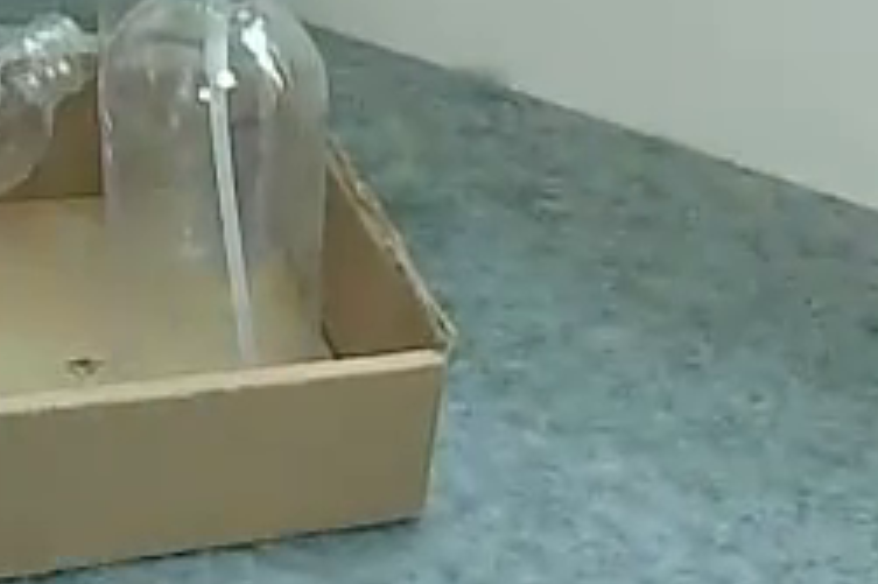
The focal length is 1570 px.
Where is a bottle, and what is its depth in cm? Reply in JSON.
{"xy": [211, 71], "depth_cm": 27.6}
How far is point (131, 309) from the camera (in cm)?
31.8
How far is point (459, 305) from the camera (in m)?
0.393
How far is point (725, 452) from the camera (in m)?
0.358
